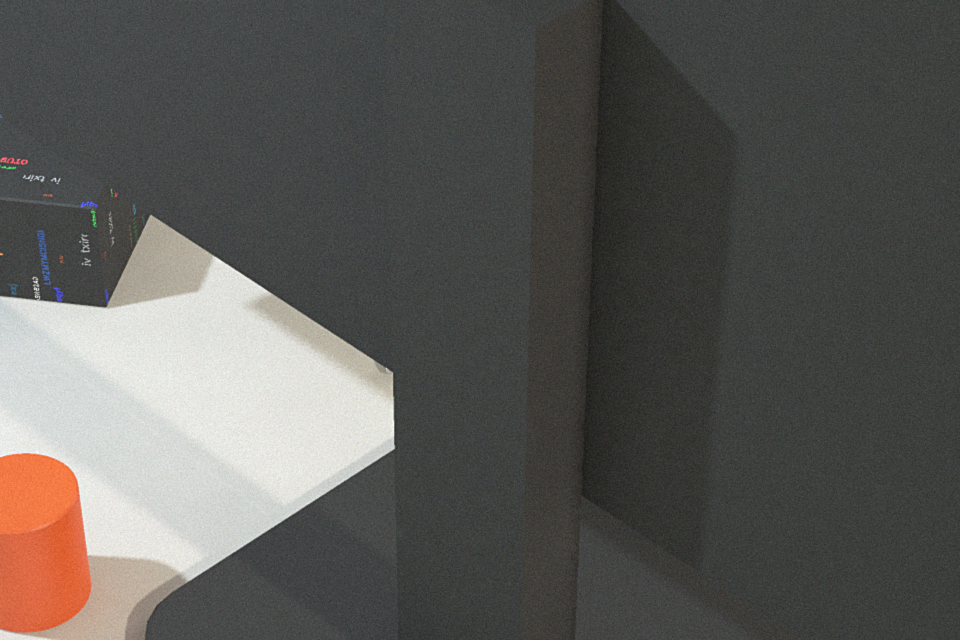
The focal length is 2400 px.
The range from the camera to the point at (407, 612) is 774 mm.
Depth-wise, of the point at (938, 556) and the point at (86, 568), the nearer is the point at (938, 556).
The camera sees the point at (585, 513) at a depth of 855 mm.
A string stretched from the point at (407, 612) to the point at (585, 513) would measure 104 mm.
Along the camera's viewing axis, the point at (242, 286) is 974 mm out.
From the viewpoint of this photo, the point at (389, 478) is 869 mm away.
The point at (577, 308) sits 670 mm from the camera.
